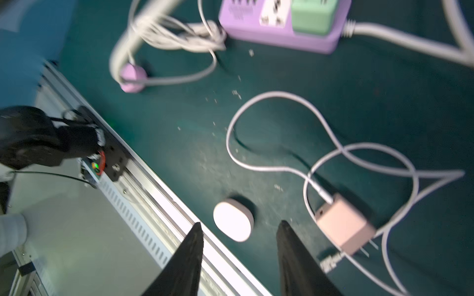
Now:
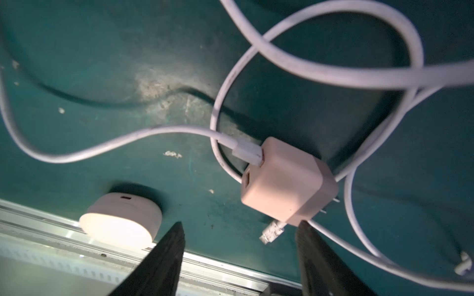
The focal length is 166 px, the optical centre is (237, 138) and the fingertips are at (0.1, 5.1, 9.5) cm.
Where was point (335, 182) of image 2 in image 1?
[375, 233]
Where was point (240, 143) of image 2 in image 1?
[322, 189]
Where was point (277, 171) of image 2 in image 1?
[339, 211]
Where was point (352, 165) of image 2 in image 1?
[387, 225]
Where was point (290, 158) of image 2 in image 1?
[348, 205]
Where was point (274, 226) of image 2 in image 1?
[330, 258]
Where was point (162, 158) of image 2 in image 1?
[270, 188]
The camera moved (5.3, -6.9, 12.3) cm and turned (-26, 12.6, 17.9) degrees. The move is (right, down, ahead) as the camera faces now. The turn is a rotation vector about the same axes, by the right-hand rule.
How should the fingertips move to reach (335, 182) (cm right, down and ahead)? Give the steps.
Match in image 1: (375, 233)
Lens distortion: small, but non-square pixels can throw off triangulation
Estimated depth ≈ 9.5 cm
Right of the camera = (x − centre x) × depth / focal length = (335 − 237) × 9.5 / 166 = 5.6 cm
Down from the camera = (y − centre y) × depth / focal length = (182 − 138) × 9.5 / 166 = 2.5 cm
From the fingertips = (right, down, depth) − fingertips = (5.6, 2.5, 9.5) − (0.1, 5.1, 9.5) = (5.5, -2.6, 0.0) cm
Between the fingers? no
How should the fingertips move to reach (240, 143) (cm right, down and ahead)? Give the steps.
Match in image 1: (322, 189)
Lens distortion: small, but non-square pixels can throw off triangulation
Estimated depth ≈ 9.5 cm
Right of the camera = (x − centre x) × depth / focal length = (240 − 237) × 9.5 / 166 = 0.2 cm
Down from the camera = (y − centre y) × depth / focal length = (143 − 138) × 9.5 / 166 = 0.3 cm
From the fingertips = (right, down, depth) − fingertips = (0.2, 0.3, 9.5) − (0.1, 5.1, 9.5) = (0.1, -4.8, 0.0) cm
Between the fingers? no
